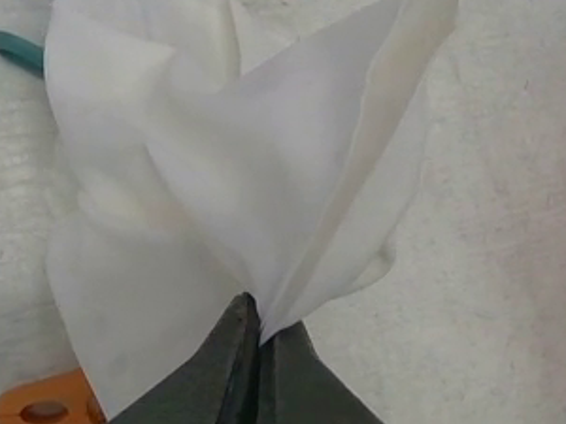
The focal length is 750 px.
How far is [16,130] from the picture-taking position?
0.240 meters

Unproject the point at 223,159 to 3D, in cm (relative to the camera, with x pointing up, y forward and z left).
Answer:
(1.2, 16.5, 1.3)

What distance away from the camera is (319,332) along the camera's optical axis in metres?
0.275

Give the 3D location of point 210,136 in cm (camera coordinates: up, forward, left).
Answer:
(1.7, 17.1, 1.7)

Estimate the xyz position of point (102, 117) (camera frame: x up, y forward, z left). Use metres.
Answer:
(0.026, 0.207, 0.050)

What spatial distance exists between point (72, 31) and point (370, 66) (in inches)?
4.32

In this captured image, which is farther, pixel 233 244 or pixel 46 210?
pixel 46 210

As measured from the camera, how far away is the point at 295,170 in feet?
0.485

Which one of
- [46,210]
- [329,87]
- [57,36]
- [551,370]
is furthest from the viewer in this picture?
[551,370]

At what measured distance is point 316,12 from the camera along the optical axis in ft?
0.930

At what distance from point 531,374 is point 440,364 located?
4.6cm

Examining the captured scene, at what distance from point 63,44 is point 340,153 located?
0.113 m

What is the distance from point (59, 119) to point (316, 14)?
0.114 meters

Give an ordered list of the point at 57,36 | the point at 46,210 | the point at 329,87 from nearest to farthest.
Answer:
the point at 329,87 < the point at 57,36 < the point at 46,210

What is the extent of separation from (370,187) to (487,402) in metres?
0.191

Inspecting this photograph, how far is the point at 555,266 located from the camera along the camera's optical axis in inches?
12.54

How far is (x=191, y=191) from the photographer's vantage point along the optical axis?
0.168 m

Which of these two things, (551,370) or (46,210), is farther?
(551,370)

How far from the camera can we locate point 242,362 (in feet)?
0.343

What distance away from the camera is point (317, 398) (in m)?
0.091

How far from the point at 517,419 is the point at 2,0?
0.253 metres

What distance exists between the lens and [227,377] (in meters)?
0.098

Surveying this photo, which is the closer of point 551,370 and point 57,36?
point 57,36
